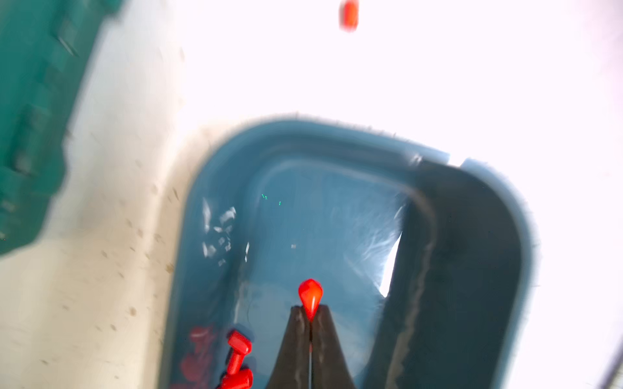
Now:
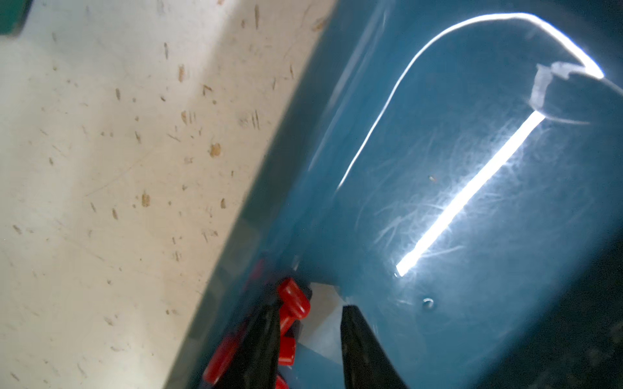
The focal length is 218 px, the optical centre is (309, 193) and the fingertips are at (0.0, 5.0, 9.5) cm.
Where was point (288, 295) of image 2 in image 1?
[233, 342]
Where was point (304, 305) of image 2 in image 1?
[248, 345]
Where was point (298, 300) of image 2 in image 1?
[242, 343]
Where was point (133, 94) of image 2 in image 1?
[113, 251]
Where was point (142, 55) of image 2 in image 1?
[115, 229]
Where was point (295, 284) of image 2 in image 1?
[238, 333]
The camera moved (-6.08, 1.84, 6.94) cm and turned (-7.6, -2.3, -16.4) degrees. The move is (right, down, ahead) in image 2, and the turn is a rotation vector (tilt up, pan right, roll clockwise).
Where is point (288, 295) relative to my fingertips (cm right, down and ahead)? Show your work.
In image 1: (233, 342)
Lens distortion: small
Without the rotation = (233, 342) rotated by (7.6, 2.3, 16.4) degrees = (216, 278)
Shift in x = 216 - 288 = -72 px
Pixels from centre = 216 - 309 = -93 px
Depth = (focal length × move right - pixels from centre × move ahead) / shift = (218 × (-6.08) - (-93) × 6.94) / (-72) = (-1325.44 - (-645.42)) / (-72) = -680.02 / (-72) = 9.4 cm
Right of the camera ≈ -0.9 cm
Down from the camera ≈ 4.2 cm
Offset = (right, down, depth) - fingertips = (-0.9, 4.2, 9.4) - (0.0, 5.0, 9.5) = (-0.9, -0.8, -0.1) cm
Between the fingers? yes
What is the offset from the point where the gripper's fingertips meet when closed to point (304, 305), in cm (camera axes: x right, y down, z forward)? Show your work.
In image 1: (248, 345)
Lens distortion: small
Without the rotation = (248, 345) rotated by (7.6, 2.3, 16.4) degrees = (228, 285)
Shift in x = 228 - 304 = -76 px
Pixels from centre = 228 - 309 = -81 px
Depth = (focal length × move right - pixels from centre × move ahead) / shift = (218 × (-6.08) - (-81) × 6.94) / (-76) = (-1325.44 - (-562.14)) / (-76) = -763.3 / (-76) = 10.0 cm
Right of the camera ≈ -0.2 cm
Down from the camera ≈ 4.9 cm
Offset = (right, down, depth) - fingertips = (-0.2, 4.9, 10.0) - (0.0, 5.0, 9.5) = (-0.2, -0.1, 0.5) cm
Between the fingers? maybe
